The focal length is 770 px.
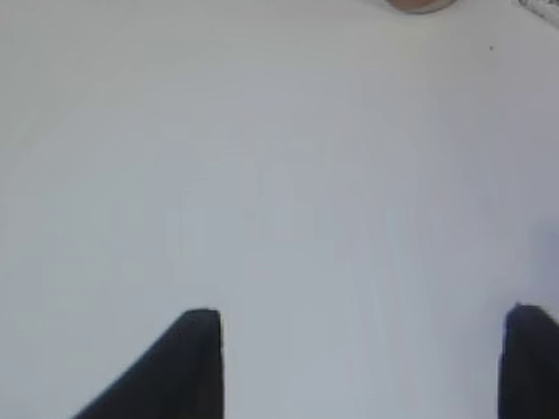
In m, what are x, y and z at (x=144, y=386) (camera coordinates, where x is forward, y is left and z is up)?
(0.095, 0.016, -0.021)

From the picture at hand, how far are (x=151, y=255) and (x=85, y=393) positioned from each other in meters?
0.076

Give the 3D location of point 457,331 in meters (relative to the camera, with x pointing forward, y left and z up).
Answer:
(0.375, -0.086, -0.059)

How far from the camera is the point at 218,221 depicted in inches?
16.94

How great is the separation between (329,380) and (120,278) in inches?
5.05

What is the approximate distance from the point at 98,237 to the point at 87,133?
0.232ft

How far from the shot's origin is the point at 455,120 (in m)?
0.423

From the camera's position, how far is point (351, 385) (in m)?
0.376

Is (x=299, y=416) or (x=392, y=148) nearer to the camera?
(x=299, y=416)

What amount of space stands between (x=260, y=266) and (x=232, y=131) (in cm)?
8.8

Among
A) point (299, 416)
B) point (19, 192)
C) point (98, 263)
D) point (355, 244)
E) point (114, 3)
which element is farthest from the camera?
point (114, 3)

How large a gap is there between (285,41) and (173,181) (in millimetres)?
111

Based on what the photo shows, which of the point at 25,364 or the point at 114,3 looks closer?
the point at 25,364

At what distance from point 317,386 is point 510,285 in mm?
107

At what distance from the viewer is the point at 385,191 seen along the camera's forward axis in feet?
1.361

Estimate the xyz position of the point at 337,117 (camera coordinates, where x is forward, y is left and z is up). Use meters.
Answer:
(0.441, -0.033, 0.053)

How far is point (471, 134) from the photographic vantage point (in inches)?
16.43

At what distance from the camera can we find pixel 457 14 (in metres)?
0.454

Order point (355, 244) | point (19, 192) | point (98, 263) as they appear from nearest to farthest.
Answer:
point (355, 244) < point (98, 263) < point (19, 192)

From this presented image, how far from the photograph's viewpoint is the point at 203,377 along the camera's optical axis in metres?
0.108

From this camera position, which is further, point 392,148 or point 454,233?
point 392,148

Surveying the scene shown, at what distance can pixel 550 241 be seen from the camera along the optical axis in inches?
15.06

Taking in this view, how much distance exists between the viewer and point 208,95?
1.535ft
